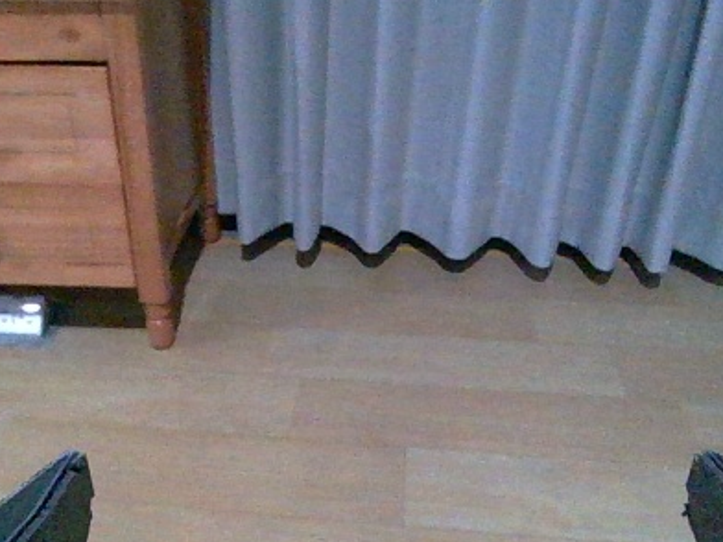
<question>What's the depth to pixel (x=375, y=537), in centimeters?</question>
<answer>77.4</answer>
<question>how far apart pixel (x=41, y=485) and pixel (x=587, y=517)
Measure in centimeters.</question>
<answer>82.3</answer>
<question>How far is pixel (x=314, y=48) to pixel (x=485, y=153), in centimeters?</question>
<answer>29.4</answer>
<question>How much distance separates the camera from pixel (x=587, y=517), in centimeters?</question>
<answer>81.5</answer>
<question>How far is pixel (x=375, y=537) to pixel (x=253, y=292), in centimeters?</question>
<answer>54.1</answer>
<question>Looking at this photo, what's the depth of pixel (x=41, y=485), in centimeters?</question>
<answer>8.6</answer>
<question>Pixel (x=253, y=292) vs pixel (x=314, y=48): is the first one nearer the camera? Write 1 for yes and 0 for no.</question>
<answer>0</answer>
